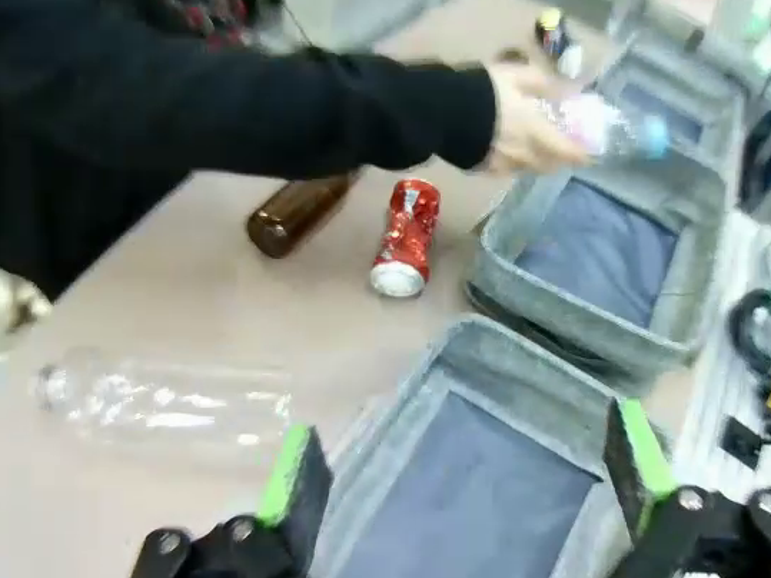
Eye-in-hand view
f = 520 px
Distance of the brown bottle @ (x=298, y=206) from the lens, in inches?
19.0 in.

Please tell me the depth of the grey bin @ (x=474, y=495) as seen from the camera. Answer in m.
0.411 m.

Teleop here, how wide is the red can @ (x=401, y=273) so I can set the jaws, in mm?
47 mm.

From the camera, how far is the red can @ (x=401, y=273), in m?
0.470 m.

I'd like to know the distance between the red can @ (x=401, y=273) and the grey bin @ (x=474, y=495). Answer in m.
0.206 m.

